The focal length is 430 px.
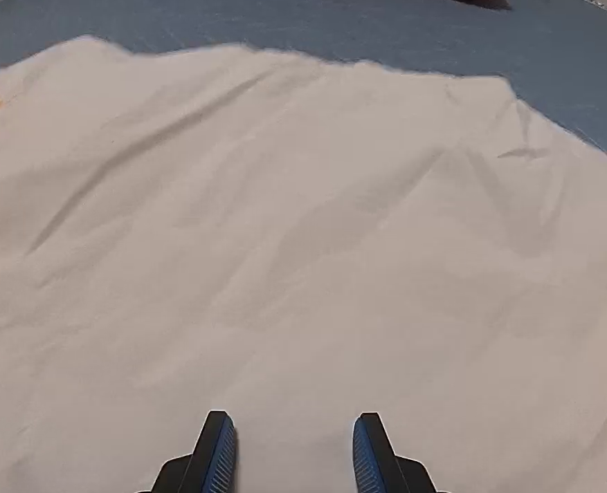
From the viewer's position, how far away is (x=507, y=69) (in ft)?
1.512

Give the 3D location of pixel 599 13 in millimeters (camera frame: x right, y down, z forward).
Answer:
(782, -659, 809)

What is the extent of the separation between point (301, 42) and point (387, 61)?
10.2cm

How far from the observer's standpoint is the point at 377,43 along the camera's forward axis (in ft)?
1.542

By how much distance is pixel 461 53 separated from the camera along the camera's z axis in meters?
0.473

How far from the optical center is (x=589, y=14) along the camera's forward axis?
76.6cm

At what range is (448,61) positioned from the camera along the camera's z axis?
0.452 meters

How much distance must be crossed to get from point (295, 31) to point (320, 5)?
118 millimetres

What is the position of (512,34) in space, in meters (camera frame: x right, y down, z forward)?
(0.324, -0.345, 0.555)

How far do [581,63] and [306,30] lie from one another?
43.3 cm

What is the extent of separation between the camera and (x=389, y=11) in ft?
1.830

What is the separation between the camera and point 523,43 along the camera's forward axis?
0.532 meters

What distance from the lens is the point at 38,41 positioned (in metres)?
0.542

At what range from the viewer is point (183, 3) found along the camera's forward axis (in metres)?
0.585

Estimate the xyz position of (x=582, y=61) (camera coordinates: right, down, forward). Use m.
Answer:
(0.442, -0.314, 0.532)
